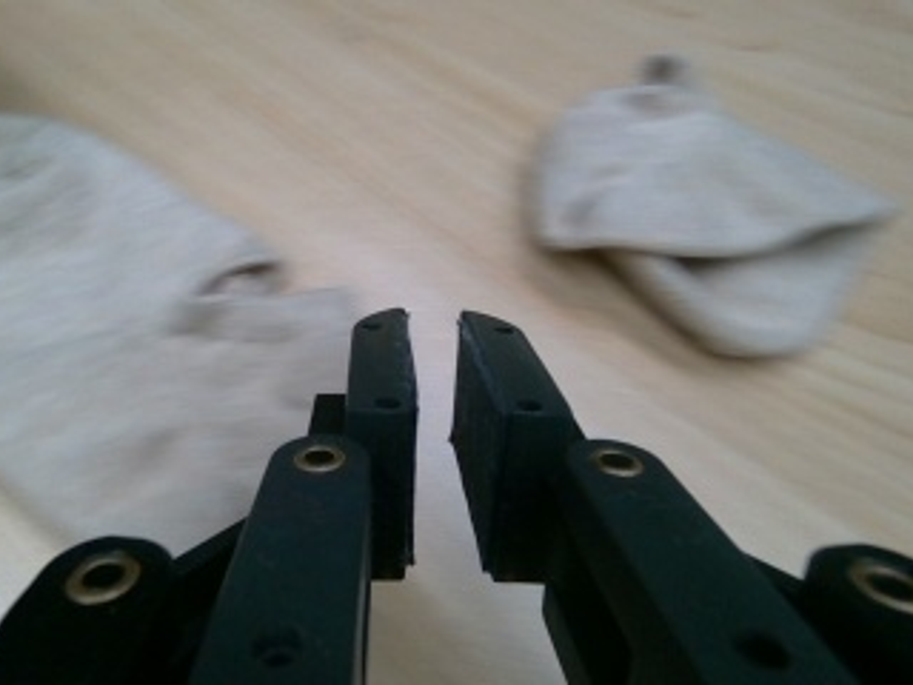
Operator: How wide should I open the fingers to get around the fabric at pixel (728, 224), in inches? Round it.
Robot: Approx. 4 in.
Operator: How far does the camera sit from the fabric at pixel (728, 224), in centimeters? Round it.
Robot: Approx. 16 cm.
